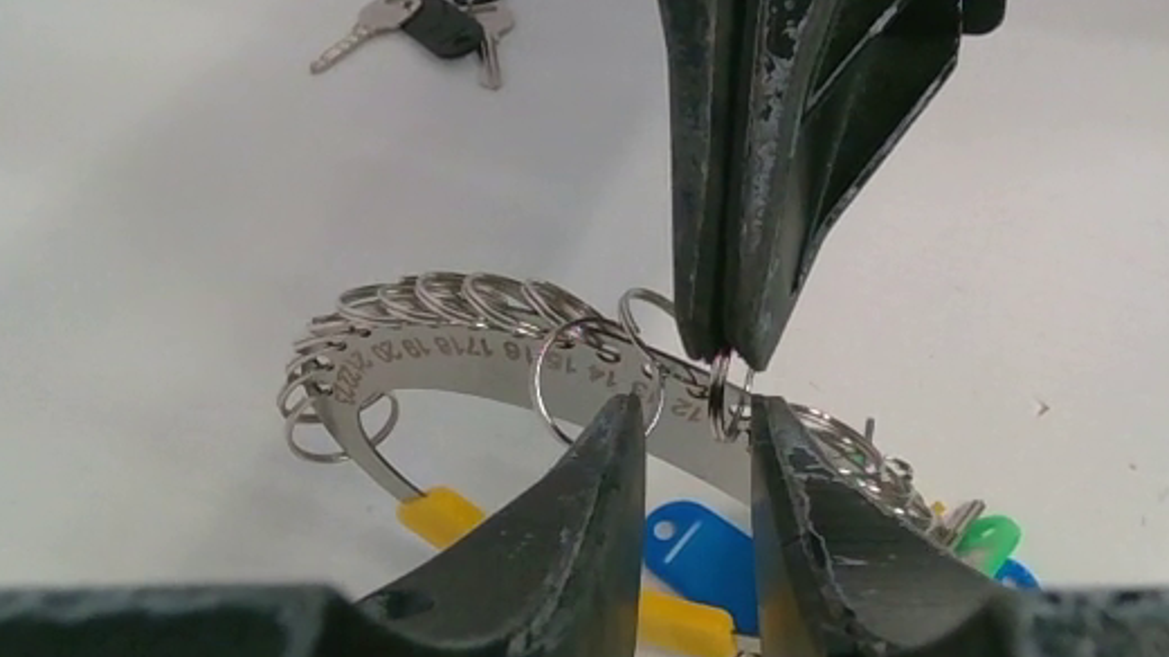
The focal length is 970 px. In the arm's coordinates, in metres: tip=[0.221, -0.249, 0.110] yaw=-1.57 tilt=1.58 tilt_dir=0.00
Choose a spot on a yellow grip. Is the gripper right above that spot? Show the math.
Yellow grip: at (684, 626)
Spot straight below the gripper: (699, 457)
Error right in the picture ≈ -0.008 m
Error up in the picture ≈ 0.005 m, ignoring height (the point only appears below the landing spot because of the viewpoint)
Picture right, in the arm's axes = (cos(yaw), sin(yaw)) = (cos(-1.57), sin(-1.57)) = (0.001, -1.000)
Picture up, in the arm's axes = (-sin(yaw), cos(yaw)) = (1.000, 0.001)
Move = error right × picture right + error up × picture up = -0.008 × (0.001, -1.000) + 0.005 × (1.000, 0.001) = (0.005, 0.008) m
New position = tip + move = (0.221, -0.249) + (0.005, 0.008) = (0.226, -0.241) m
Length of the move = √(0.005² + 0.008²) = 0.009 m
Lined up (within 0.02 m)? 0.009 < 0.02, so yes
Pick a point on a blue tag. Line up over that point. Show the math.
Blue tag: at (698, 552)
Spot straight below the gripper: (699, 457)
Error right in the picture ≈ -0.005 m
Error up in the picture ≈ 0.022 m, ignoring height (the point only appears below the landing spot because of the viewpoint)
Picture right, in the arm's axes = (cos(yaw), sin(yaw)) = (cos(-1.57), sin(-1.57)) = (0.001, -1.000)
Picture up, in the arm's axes = (-sin(yaw), cos(yaw)) = (1.000, 0.001)
Move = error right × picture right + error up × picture up = -0.005 × (0.001, -1.000) + 0.022 × (1.000, 0.001) = (0.022, 0.005) m
New position = tip + move = (0.221, -0.249) + (0.022, 0.005) = (0.243, -0.244) m
Length of the move = √(0.022² + 0.005²) = 0.023 m
Lined up to begin with (within 0.02 m)? 0.023 ≥ 0.02, so no
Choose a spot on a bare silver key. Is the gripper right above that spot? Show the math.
Bare silver key: at (387, 12)
Spot straight below the gripper: (699, 457)
Error right in the picture ≈ -0.131 m
Error up in the picture ≈ 0.259 m
Picture right, in the arm's axes = (cos(yaw), sin(yaw)) = (cos(-1.57), sin(-1.57)) = (0.001, -1.000)
Picture up, in the arm's axes = (-sin(yaw), cos(yaw)) = (1.000, 0.001)
Move = error right × picture right + error up × picture up = -0.131 × (0.001, -1.000) + 0.259 × (1.000, 0.001) = (0.259, 0.131) m
New position = tip + move = (0.221, -0.249) + (0.259, 0.131) = (0.480, -0.118) m
Length of the move = √(0.259² + 0.131²) = 0.290 m
Lined up (within 0.02 m)? 0.290 ≥ 0.02, so no
